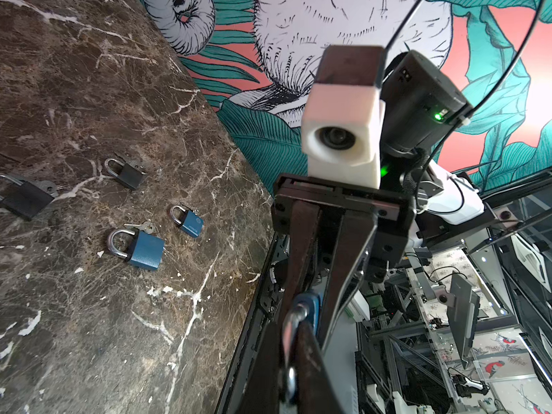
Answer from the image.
The range from the camera to the large black padlock located at (26, 195) is 10.3 inches.
Going straight from the shackle located at (289, 323) to the large black padlock located at (26, 195) covers 12.8 inches.
The shackle located at (289, 323) lies at roughly 3.5 inches from the camera.
As far as I can tell, the point at (184, 21) is 25.3 inches from the camera.
When the point at (285, 33) and the point at (262, 363) are compared by distance to the camera, the closer is the point at (262, 363).
The point at (482, 144) lies at roughly 24.5 inches from the camera.
The point at (338, 79) lies at roughly 4.1 inches from the camera.
